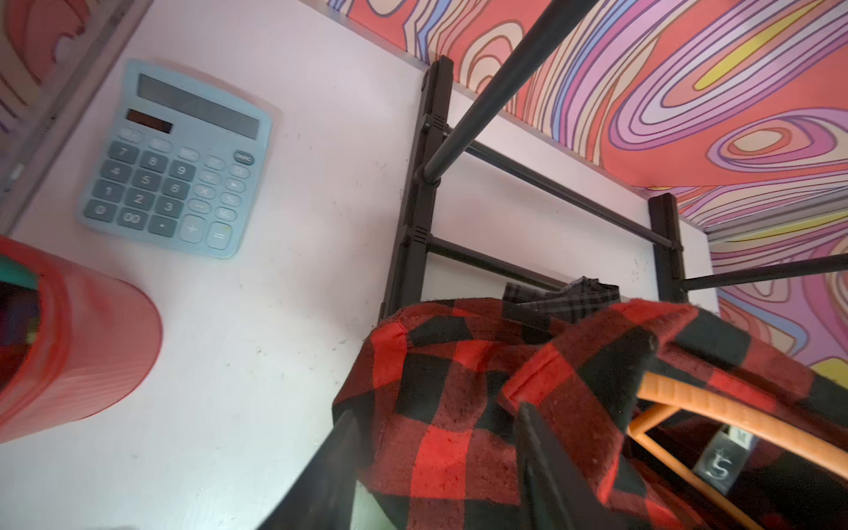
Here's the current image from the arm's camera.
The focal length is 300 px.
The gripper must shift which way to line up with the rack at (413,206), left or right?
left
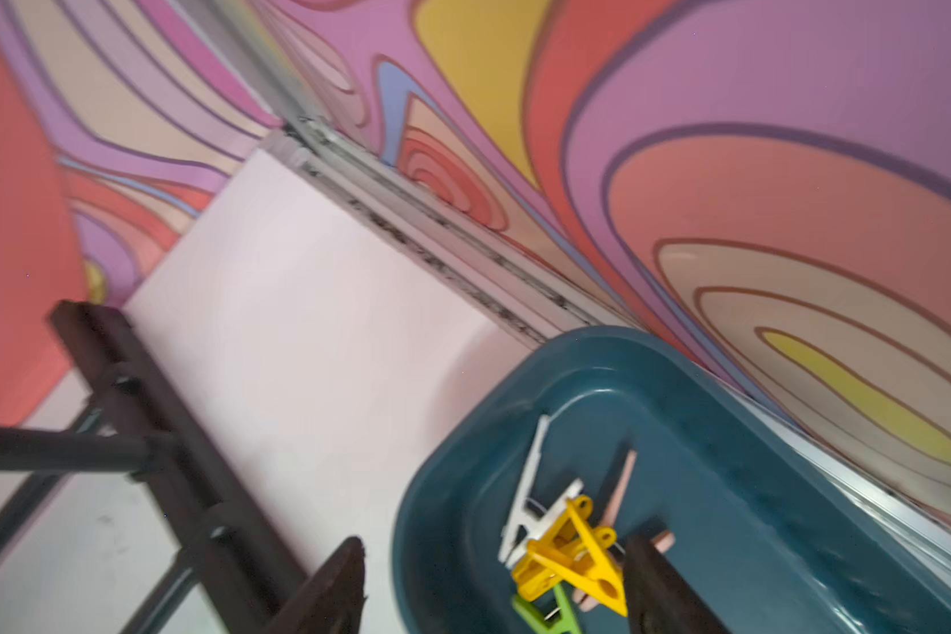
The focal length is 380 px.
The gripper must shift which way to line up with the blue tray at (799,529), left or right?
right
